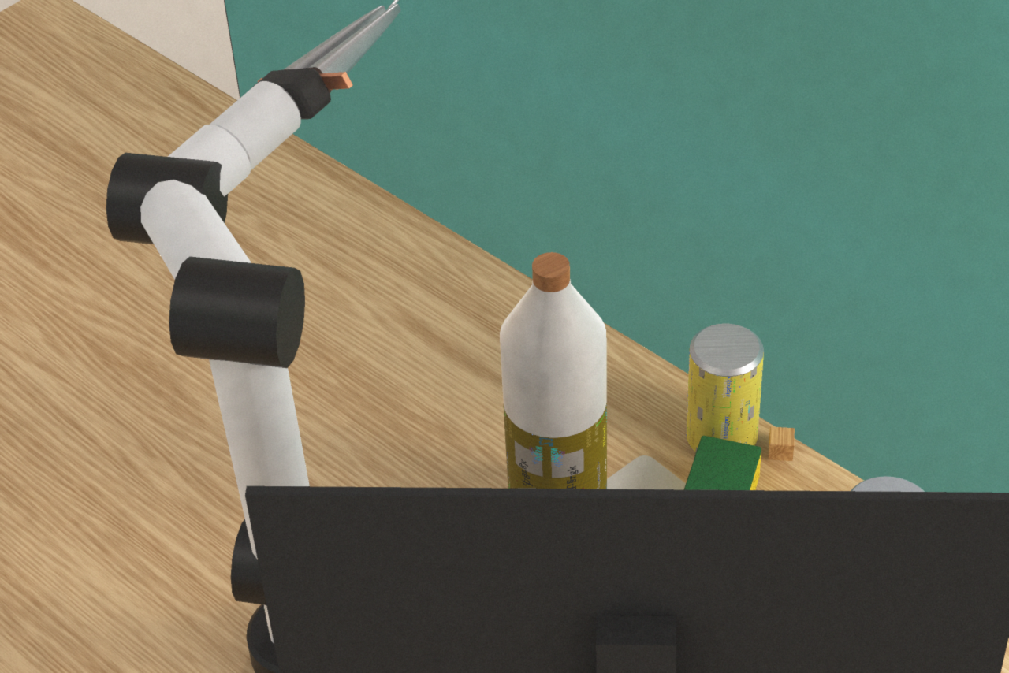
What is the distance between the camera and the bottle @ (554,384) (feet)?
Roughly 5.4 ft

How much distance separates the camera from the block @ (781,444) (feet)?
Roughly 6.1 ft

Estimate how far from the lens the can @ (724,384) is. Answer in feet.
Roughly 5.9 ft

